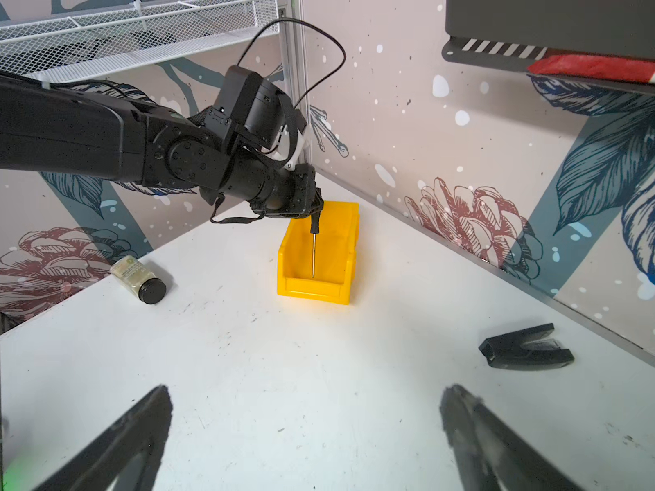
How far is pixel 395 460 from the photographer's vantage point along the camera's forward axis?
0.33 m

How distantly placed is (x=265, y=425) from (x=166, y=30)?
22.86 inches

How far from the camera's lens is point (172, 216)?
63.3 cm

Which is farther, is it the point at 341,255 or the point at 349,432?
the point at 341,255

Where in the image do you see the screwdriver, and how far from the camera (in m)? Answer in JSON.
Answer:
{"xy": [314, 255], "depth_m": 0.520}

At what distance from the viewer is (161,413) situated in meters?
0.09

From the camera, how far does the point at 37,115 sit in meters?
0.17

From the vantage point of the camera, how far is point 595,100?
0.36 metres

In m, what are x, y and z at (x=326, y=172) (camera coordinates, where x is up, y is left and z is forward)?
(0.193, 0.004, 0.781)

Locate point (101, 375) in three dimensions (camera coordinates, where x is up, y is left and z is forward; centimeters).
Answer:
(-18.4, 34.1, 39.4)

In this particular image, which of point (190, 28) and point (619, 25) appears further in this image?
point (190, 28)

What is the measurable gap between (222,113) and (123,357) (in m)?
0.39

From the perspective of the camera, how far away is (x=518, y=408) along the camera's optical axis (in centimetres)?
36.9

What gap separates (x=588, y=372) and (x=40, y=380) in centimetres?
78.3

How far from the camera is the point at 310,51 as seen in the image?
0.62m

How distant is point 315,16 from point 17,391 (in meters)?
0.81

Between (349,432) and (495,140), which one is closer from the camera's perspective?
(349,432)

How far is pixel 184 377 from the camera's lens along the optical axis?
0.39m
